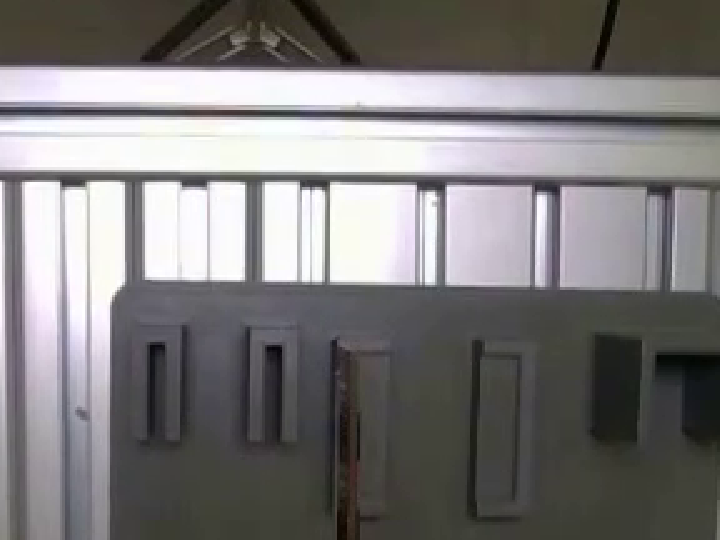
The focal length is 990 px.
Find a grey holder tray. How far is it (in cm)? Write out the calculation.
Location: (546, 431)
Edges: (114, 527), (714, 539)
Size in pixels = √((714 - 114)² + (539 - 527)²) = 600 px
Physical size ≈ 20.5 cm
Distance from the camera = focal length · physical size / size in pixels = 990 · 20.5 / 600 = 33.8 cm
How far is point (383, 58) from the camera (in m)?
1.14
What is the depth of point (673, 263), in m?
0.34
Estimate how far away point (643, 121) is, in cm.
33.2
